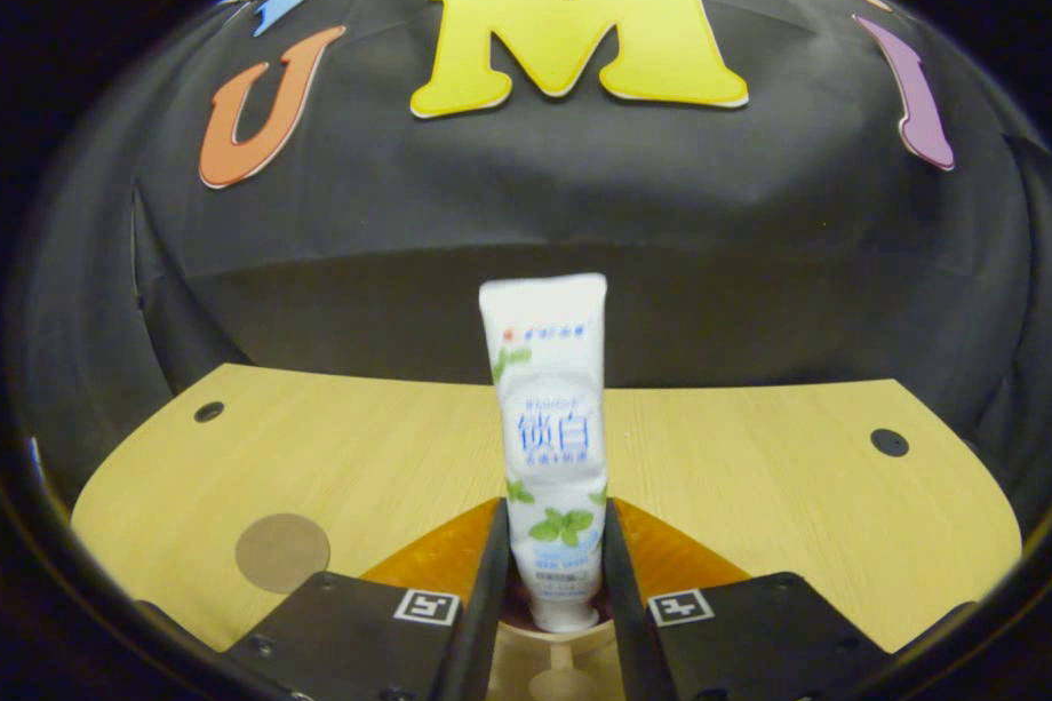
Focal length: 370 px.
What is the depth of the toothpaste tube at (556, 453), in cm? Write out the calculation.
True size: about 3.2 cm
Edge pixels: (503, 454), (605, 453)
Size in the image = sqrt((605 - 503)^2 + (454 - 453)^2) = 102 px
Distance = focal length * true size / size in the image = 370 * 3.2 / 102 = 11.6 cm
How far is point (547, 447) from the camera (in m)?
0.11
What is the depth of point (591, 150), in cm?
30.7
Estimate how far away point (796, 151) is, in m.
0.26
